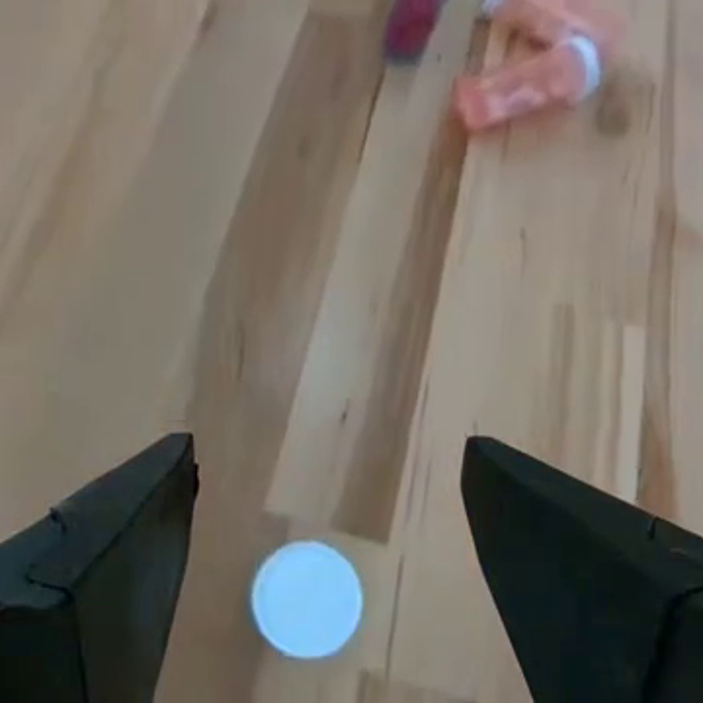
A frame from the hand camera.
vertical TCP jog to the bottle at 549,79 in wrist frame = 7.7 cm up
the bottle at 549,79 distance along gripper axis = 21.5 cm
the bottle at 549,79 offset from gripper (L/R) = 11.0 cm right
